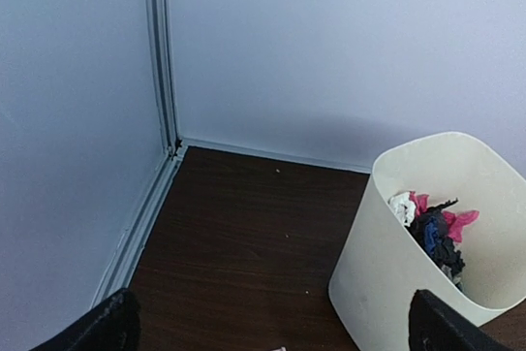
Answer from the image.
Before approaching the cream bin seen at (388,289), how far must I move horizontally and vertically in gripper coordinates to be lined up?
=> right: 12 centimetres / down: 17 centimetres
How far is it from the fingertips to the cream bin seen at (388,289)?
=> 25 centimetres
